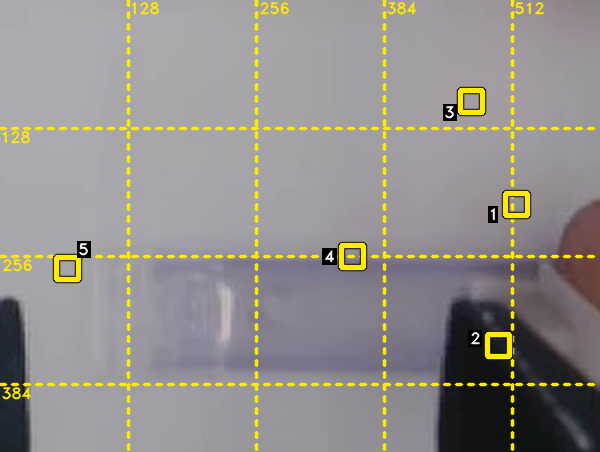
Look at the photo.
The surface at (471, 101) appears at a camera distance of 31.8 cm.
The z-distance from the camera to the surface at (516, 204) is 32.5 cm.
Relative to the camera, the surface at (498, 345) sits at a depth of 10.7 cm.
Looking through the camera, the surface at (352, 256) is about 32.6 cm away.
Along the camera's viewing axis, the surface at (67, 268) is 32.3 cm out.
